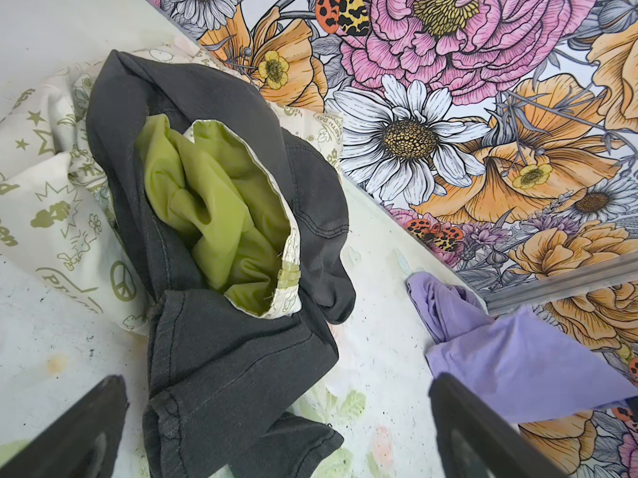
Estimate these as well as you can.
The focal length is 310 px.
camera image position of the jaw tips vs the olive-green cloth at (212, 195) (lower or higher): lower
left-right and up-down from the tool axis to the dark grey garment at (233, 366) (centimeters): left: 3.6 and down: 13.2
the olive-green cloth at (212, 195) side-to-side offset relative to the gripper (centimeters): left: 4.8
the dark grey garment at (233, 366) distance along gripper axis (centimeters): 11.8
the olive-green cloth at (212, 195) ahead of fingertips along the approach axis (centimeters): 15.6
